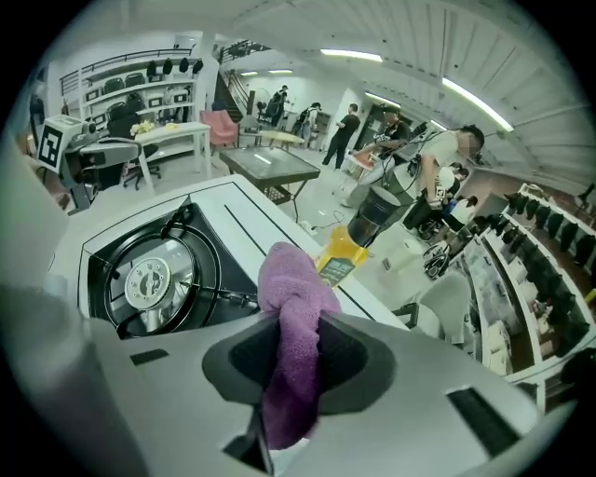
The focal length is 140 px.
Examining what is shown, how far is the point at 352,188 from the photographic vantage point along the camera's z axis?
9.529 ft

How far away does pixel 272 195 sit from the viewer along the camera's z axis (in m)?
1.277

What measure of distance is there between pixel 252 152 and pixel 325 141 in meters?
4.390

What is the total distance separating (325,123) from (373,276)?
500.1 centimetres

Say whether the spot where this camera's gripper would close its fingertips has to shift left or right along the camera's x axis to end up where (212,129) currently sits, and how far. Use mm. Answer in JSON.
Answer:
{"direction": "left", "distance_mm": 1748}

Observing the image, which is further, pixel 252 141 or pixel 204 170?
pixel 252 141

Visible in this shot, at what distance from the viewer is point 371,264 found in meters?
1.529

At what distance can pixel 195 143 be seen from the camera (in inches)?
63.08

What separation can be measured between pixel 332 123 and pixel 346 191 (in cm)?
311.8

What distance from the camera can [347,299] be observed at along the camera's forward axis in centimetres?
26.2

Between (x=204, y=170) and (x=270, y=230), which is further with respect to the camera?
(x=204, y=170)

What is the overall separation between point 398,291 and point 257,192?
172.9 centimetres

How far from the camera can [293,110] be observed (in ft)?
13.656

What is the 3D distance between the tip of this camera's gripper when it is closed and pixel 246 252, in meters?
0.206

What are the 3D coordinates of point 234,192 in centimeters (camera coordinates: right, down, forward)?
(-20.5, -14.9, 39.9)

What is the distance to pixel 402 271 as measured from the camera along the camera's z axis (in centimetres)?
160.3

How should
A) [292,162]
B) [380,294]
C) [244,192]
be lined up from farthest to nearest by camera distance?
1. [380,294]
2. [292,162]
3. [244,192]

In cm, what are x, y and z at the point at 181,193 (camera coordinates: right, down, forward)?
(-35.3, -14.0, 33.1)

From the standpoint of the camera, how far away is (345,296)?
26.4cm

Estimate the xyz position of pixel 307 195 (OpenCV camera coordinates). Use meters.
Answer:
(0.112, -0.707, 2.123)

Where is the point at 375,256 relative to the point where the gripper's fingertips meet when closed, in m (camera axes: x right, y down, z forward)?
(0.947, 0.146, 1.529)

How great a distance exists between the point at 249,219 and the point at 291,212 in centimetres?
140.0

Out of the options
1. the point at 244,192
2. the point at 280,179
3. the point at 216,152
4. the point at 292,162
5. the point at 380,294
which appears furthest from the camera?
the point at 216,152

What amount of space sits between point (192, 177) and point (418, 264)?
374.2 centimetres

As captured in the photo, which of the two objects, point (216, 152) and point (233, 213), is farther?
point (216, 152)

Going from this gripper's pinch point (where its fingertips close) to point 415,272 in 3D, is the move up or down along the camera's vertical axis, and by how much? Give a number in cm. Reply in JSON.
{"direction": "down", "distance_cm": 40.3}

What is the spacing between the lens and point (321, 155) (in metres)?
4.202
